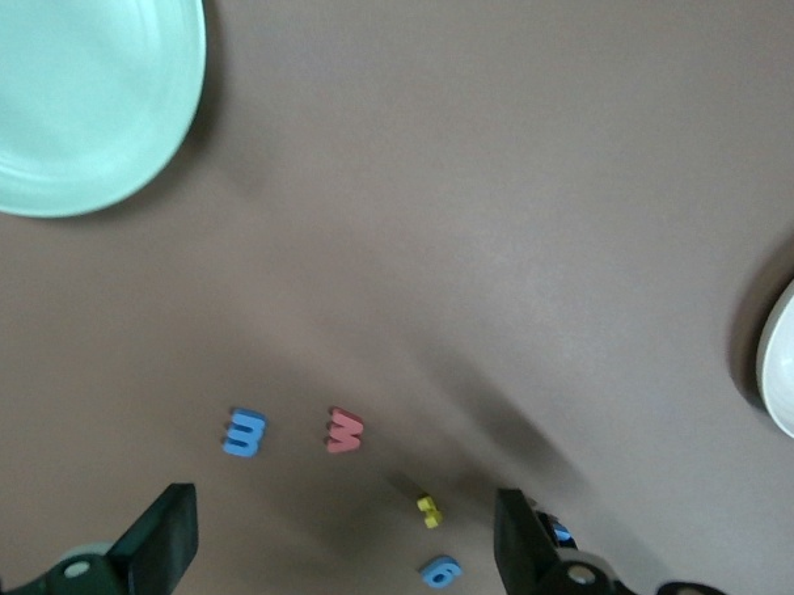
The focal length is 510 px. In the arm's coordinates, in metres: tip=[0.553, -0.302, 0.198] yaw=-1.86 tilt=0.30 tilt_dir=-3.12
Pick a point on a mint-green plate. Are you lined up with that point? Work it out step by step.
Mint-green plate: pixel (79, 91)
Spot straight below the gripper: (334, 302)
Error right in the image ≈ -0.138 m
Error up in the image ≈ 0.138 m
Image right, in the arm's axes = (cos(yaw), sin(yaw)) = (cos(-1.86), sin(-1.86)) = (-0.285, -0.958)
Image up, in the arm's axes = (-sin(yaw), cos(yaw)) = (0.958, -0.285)
Move = error right · image right + error up · image up = -0.138 · (-0.285, -0.958) + 0.138 · (0.958, -0.285) = (0.172, 0.093) m
Goal = tip + move = (0.553, -0.302) + (0.172, 0.093) = (0.725, -0.209) m
Distance to move = √(0.172² + 0.093²) = 0.196 m
Lined up (within 0.02 m)? 0.196 ≥ 0.02, so no
